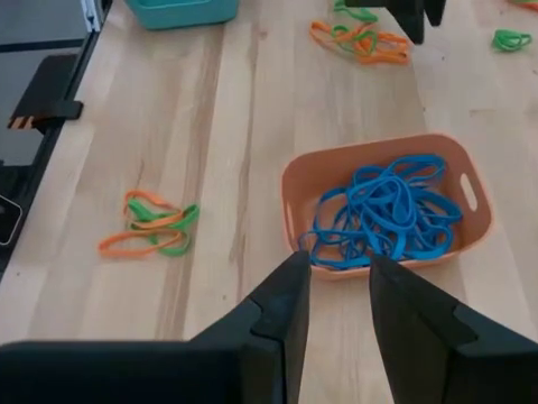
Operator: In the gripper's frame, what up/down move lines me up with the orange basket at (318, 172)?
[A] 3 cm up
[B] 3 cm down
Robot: [B]
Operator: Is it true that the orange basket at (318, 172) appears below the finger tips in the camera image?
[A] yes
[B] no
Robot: [B]
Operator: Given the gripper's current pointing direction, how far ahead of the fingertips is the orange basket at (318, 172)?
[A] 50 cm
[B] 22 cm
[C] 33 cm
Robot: [B]
